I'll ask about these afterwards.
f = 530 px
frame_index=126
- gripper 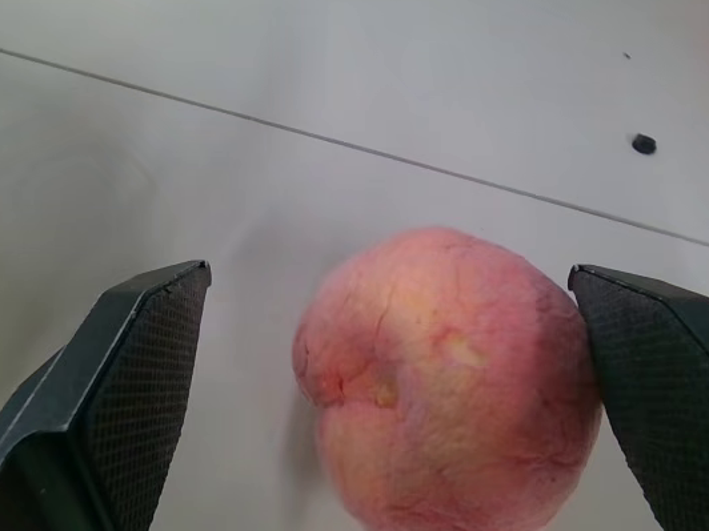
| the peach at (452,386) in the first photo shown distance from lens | 8.3 centimeters. |
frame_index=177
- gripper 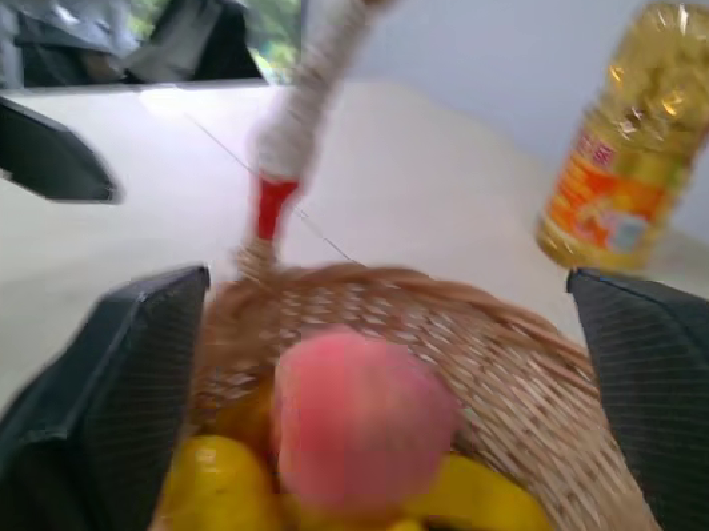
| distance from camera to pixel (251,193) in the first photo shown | 17.5 centimeters. |
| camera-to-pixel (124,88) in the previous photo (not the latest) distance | 19.6 centimeters. |
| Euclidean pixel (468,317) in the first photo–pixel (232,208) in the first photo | 10.4 centimeters. |
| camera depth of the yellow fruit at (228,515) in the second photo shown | 17.5 centimeters. |
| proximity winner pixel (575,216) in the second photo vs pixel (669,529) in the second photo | Pixel (669,529) in the second photo. |
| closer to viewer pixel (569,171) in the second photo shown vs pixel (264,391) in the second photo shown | Pixel (264,391) in the second photo shown. |
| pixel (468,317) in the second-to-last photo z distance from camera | 8.8 centimeters. |
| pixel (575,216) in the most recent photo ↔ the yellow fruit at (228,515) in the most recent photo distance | 37.1 centimeters. |
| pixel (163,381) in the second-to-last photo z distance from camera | 7.5 centimeters. |
